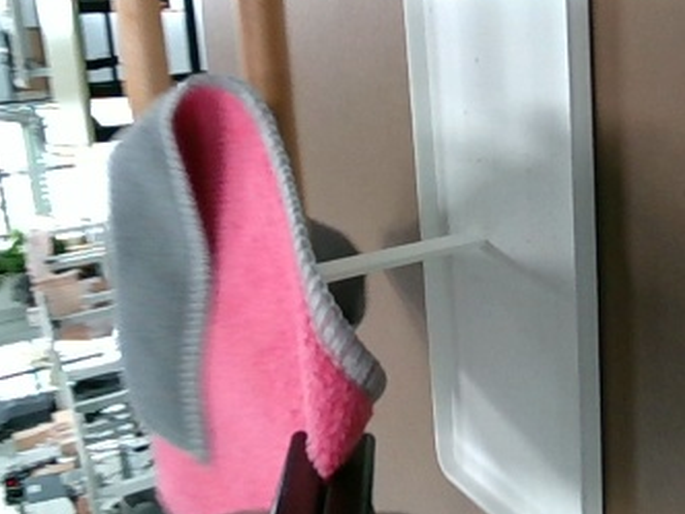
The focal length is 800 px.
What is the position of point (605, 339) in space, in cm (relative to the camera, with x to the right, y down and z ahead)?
(8.7, 2.7, 26.4)

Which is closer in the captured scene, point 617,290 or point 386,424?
point 617,290

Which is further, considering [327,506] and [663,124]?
[663,124]

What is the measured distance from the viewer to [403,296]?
40.1 cm

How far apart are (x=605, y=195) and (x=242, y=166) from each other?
0.379 ft

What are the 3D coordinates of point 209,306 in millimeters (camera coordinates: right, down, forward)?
(-38, 14, 233)

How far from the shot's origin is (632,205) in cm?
23.8

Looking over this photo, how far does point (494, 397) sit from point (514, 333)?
38 millimetres

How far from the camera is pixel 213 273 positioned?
0.230 meters

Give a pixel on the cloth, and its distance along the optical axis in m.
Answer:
(244,290), 0.217 m

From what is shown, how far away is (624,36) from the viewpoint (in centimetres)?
22.5

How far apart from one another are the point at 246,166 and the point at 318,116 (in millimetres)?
256

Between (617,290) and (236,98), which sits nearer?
(236,98)

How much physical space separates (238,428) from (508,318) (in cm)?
12.5

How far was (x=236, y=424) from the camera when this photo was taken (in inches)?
9.14

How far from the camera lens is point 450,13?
0.304 meters

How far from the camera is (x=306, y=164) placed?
0.492 meters

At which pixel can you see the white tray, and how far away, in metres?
(510, 85), 0.278 metres

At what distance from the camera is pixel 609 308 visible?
258 millimetres
